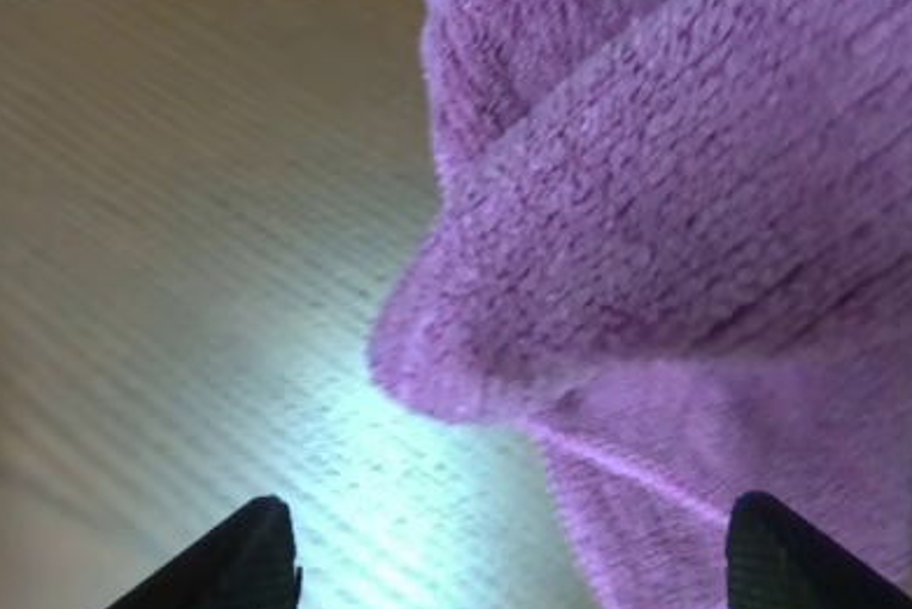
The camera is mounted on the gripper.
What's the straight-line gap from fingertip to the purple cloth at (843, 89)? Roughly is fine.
8 cm.
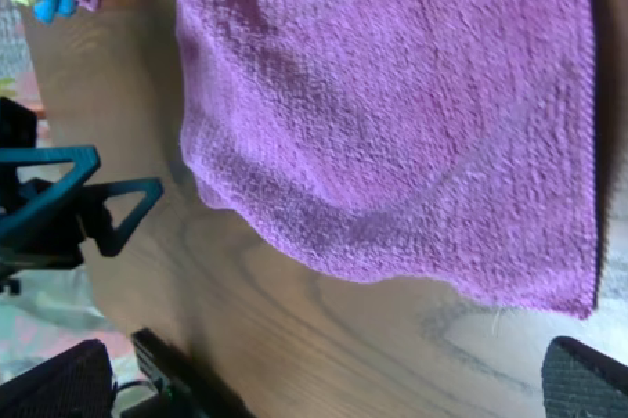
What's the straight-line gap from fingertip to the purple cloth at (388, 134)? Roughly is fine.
13 cm.
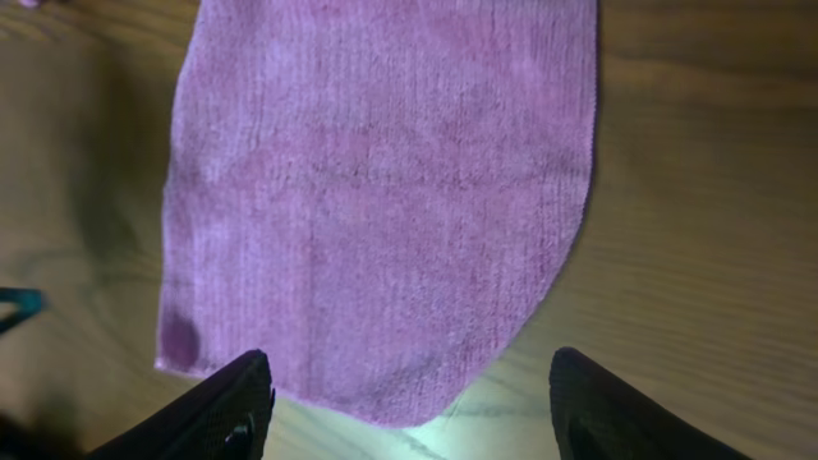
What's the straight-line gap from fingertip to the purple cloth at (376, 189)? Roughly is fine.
19 cm.
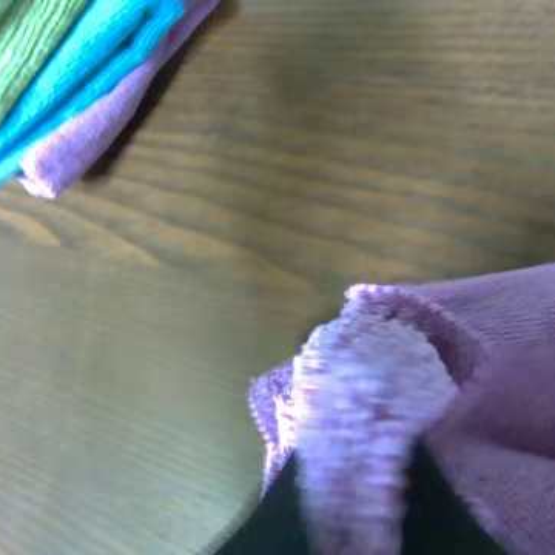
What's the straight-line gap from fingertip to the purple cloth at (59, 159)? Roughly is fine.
22 cm.
